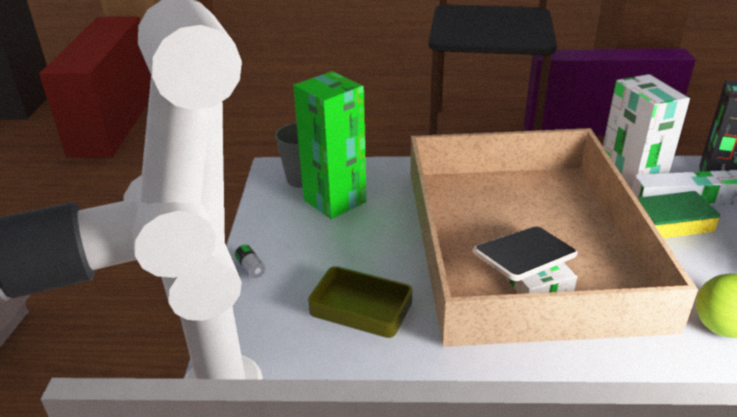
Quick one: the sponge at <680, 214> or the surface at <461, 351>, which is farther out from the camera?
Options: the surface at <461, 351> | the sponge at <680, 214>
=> the sponge at <680, 214>
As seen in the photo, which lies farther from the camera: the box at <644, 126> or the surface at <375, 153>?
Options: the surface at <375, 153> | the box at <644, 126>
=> the surface at <375, 153>
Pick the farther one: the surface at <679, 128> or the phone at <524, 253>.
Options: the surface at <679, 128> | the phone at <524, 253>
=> the surface at <679, 128>
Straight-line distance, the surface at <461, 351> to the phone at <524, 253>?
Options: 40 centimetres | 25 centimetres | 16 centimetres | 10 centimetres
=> 16 centimetres
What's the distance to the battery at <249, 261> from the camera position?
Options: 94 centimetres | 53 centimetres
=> 94 centimetres
